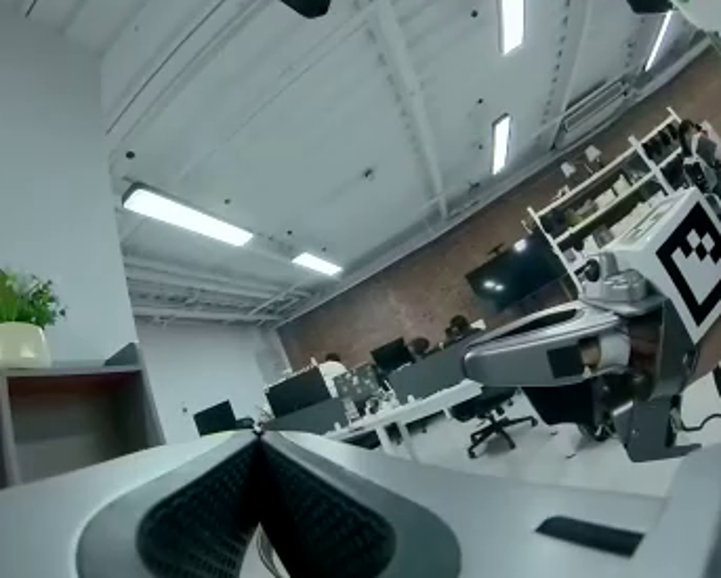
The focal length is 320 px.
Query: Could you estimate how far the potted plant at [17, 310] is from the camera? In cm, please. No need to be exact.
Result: 31 centimetres
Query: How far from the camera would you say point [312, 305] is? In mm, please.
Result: 5063 millimetres
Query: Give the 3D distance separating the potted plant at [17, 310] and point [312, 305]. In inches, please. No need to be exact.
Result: 188 inches
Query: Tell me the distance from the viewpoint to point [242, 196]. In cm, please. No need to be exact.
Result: 264 centimetres
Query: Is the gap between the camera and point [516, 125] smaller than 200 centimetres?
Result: no
